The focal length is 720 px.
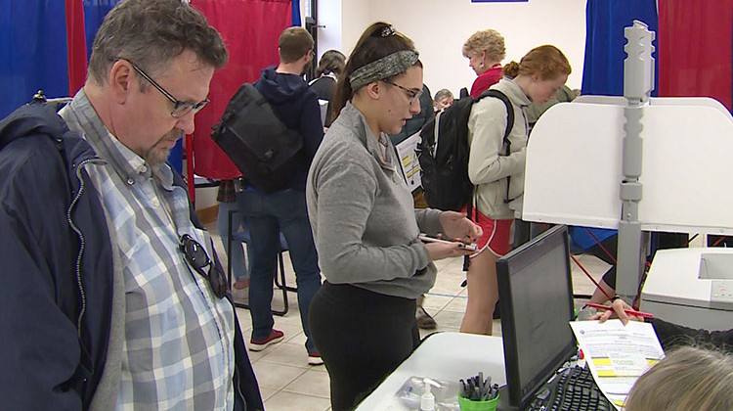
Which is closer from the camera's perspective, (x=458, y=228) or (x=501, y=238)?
(x=458, y=228)

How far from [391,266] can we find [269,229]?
1.82 meters

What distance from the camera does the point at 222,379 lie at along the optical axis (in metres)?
1.26

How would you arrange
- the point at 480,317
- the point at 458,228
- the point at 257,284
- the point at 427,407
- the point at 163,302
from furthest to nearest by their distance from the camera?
the point at 257,284 > the point at 480,317 > the point at 458,228 > the point at 427,407 > the point at 163,302

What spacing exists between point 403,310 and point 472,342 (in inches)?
9.9

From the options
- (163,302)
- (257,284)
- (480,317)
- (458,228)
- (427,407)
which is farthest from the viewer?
(257,284)

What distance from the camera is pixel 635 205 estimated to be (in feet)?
7.14

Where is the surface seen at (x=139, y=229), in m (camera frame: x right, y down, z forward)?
(-0.36, 0.04, 1.14)

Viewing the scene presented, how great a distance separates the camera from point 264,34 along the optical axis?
5.05 meters

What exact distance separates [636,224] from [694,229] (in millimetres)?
165

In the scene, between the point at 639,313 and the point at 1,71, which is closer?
the point at 639,313

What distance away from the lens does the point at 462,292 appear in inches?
191

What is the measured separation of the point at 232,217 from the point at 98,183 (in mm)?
3212

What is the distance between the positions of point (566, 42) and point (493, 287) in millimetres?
5686

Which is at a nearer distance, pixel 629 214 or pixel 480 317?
pixel 629 214

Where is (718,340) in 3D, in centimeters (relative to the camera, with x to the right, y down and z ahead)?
(83, 32, 170)

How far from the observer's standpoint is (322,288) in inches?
75.3

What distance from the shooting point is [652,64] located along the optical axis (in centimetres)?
245

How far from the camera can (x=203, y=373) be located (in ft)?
3.96

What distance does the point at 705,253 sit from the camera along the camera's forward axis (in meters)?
2.17

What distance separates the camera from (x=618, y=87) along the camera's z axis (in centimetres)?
421

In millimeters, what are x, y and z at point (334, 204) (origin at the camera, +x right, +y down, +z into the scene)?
(-76, -4, 1721)

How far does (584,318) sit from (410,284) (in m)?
0.45
